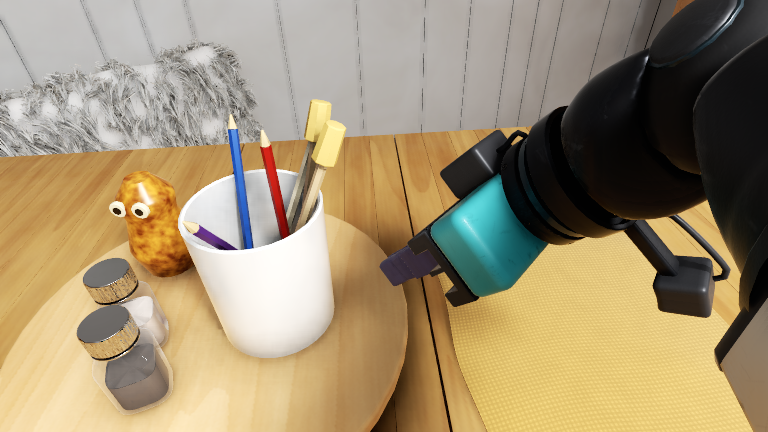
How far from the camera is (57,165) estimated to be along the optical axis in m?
0.715

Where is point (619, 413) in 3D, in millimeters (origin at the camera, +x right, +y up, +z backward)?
(196, -165, -362)

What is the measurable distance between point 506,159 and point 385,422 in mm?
248

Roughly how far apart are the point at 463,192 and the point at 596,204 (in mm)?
82

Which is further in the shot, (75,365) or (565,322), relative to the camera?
(565,322)

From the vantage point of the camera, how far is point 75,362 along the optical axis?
0.377 meters

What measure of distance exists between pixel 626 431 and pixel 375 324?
0.222 meters

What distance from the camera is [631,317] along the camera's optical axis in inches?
17.28

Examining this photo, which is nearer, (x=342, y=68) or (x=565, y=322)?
(x=565, y=322)

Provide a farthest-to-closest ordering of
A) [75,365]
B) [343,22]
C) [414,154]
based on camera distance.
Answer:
[343,22], [414,154], [75,365]

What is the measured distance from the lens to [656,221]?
559 millimetres

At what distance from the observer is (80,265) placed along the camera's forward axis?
1.717 ft

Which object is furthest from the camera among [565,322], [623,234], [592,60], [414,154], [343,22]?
[592,60]

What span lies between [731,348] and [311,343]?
328 mm

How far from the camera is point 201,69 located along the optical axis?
4.007ft

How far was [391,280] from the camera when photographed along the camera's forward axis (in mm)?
380

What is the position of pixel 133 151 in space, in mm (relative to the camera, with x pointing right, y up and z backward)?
(-431, 111, -746)

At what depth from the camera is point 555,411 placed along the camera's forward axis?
0.364m

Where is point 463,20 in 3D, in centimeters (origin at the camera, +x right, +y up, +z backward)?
(31.1, 76.4, -169.4)

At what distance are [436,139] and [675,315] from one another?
43.9 centimetres

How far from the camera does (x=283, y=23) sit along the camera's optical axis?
4.715ft

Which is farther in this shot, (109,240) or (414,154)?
(414,154)

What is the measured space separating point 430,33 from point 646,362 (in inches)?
59.97
